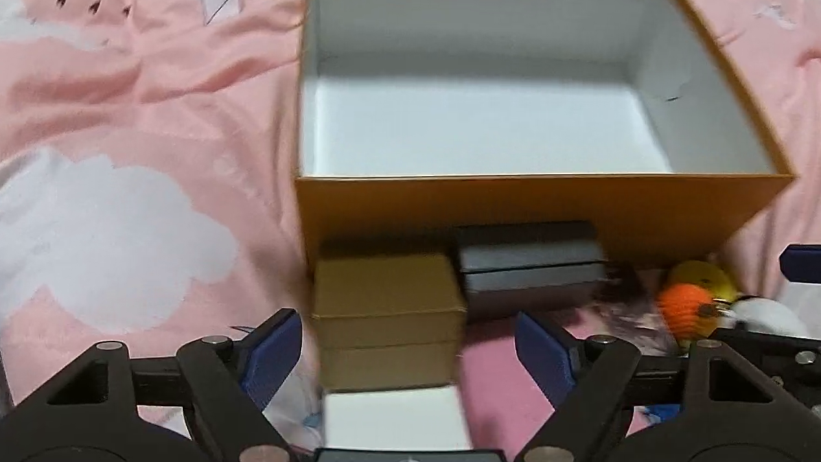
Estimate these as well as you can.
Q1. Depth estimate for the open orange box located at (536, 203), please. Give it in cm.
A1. Somewhere near 22.8 centimeters.

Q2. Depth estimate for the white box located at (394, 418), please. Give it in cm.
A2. Somewhere near 19.3 centimeters.

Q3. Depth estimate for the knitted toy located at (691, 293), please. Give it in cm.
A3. Somewhere near 25.8 centimeters.

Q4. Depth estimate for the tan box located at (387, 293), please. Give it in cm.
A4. Somewhere near 19.7 centimeters.

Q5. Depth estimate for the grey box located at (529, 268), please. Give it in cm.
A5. Somewhere near 22.6 centimeters.

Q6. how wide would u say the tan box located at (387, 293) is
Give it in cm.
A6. I'd put it at 6.1 centimeters.

